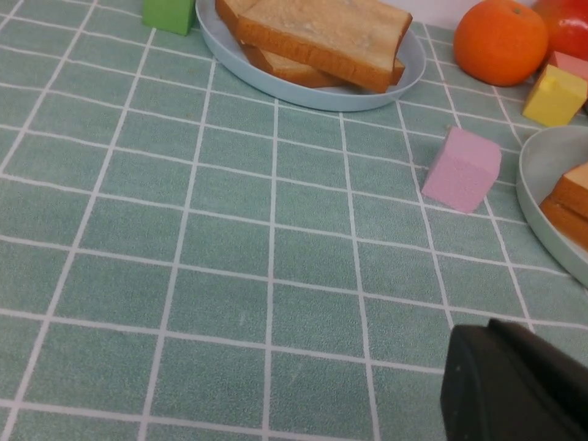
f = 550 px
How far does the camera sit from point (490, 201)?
Approximately 37.3 cm

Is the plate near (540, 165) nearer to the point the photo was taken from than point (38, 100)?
Nope

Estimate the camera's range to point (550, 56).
Approximately 50.2 cm

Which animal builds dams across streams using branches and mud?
The beaver

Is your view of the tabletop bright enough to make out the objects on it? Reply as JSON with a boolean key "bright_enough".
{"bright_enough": true}

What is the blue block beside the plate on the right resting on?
That block is pink, and it's on the tabletop.

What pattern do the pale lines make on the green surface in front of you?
A grid of squares

